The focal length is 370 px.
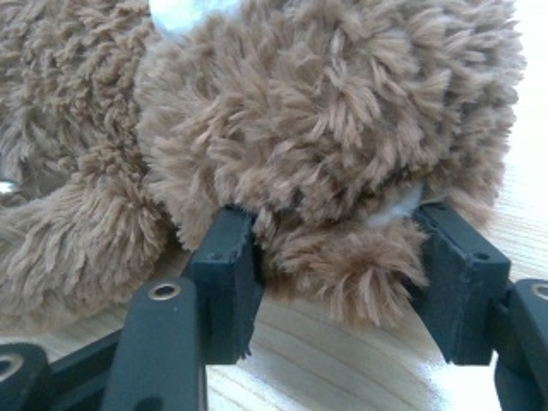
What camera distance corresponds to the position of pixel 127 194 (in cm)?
13.9

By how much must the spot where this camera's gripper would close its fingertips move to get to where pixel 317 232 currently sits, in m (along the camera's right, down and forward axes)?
(-0.007, 0.000, -0.027)

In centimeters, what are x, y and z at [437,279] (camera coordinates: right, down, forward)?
(3.5, 1.6, 7.6)

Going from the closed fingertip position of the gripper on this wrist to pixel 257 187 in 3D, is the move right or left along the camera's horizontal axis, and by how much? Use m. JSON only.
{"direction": "left", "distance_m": 0.021}

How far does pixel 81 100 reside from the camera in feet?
0.46

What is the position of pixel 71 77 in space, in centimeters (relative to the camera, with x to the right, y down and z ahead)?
(-7.4, -4.7, 14.1)

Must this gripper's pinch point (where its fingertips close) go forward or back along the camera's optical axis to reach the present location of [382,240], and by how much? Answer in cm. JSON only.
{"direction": "back", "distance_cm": 3.0}

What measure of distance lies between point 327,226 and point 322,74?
0.110ft

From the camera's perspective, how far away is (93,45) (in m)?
0.14

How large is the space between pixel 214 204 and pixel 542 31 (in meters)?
0.28

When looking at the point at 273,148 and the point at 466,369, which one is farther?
the point at 466,369

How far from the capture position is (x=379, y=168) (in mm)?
80

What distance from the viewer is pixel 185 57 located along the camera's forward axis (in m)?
0.09

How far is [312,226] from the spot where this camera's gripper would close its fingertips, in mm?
28

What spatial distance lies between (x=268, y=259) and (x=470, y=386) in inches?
3.27

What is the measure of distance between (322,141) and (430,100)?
0.081 ft

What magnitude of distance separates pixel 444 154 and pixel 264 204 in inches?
1.68

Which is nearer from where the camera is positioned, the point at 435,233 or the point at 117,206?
the point at 435,233

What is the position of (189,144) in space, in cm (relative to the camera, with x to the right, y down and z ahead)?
(-2.1, -1.5, 9.3)

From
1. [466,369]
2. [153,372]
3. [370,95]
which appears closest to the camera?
[153,372]

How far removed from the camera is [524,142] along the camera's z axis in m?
0.18

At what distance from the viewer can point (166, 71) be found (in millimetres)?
95

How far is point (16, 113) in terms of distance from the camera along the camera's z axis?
147mm

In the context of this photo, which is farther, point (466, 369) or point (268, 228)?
point (466, 369)

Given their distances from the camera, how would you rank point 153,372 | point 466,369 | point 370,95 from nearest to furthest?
point 153,372, point 370,95, point 466,369

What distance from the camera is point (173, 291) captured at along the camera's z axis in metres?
0.07

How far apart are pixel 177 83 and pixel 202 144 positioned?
0.02 metres
